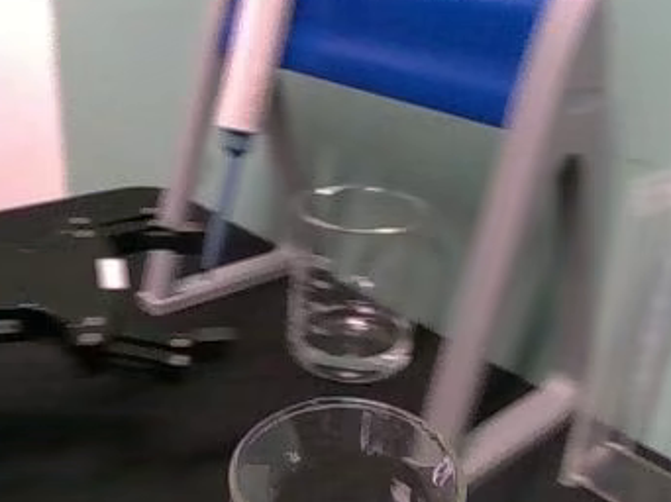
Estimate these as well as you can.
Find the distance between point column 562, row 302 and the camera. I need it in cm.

Somewhere near 48.2 centimetres.

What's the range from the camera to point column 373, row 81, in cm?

I'd say 45.8 centimetres.

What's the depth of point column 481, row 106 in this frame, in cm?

40.7 centimetres from the camera.

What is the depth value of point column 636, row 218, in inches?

It's about 15.3 inches away.

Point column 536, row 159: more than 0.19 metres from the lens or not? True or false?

true

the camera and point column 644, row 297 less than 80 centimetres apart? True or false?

true

